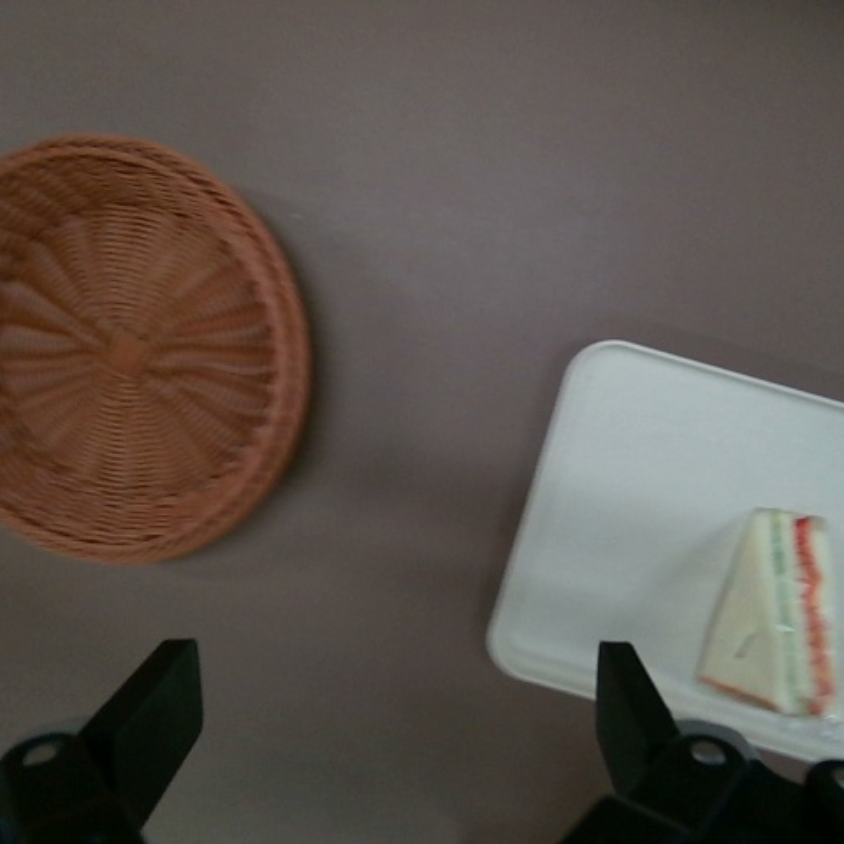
which way to nudge the arm for the reddish-brown wicker basket located at 106,347, left or right
Reply in plain English.
For the reddish-brown wicker basket located at 106,347, it's left.
my fingertips and the sandwich located at 779,614, less than 0.8 m apart?
yes
Find the left/right offset of the cream tray located at 662,510 relative to the tips of the gripper. I need it in m. Reply in plain English.
About 0.167 m right.
Which vertical adjustment, up or down in the camera picture, aims the jaws straight at the reddish-brown wicker basket located at 106,347? Reply in plain English.
Up, in the image.
If the gripper moves 0.2 m in the direction it points, is it still short of the reddish-brown wicker basket located at 106,347, or not?
yes
